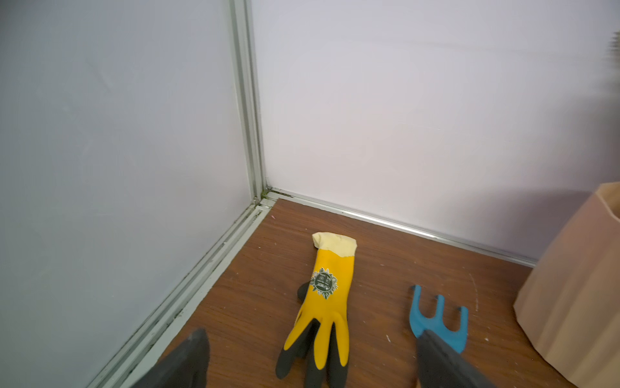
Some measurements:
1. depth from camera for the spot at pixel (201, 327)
around 29.1 cm
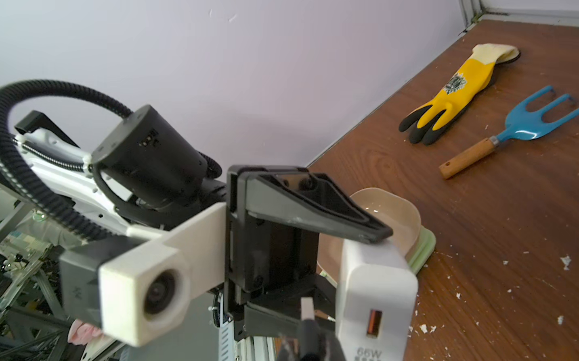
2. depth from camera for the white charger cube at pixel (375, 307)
around 10.8 cm
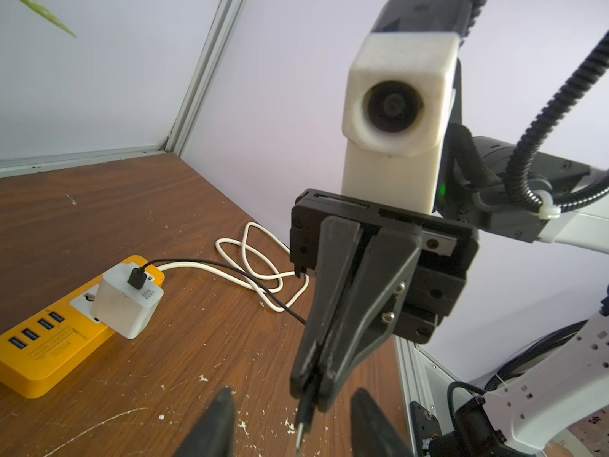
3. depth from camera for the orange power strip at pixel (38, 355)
around 18.9 cm
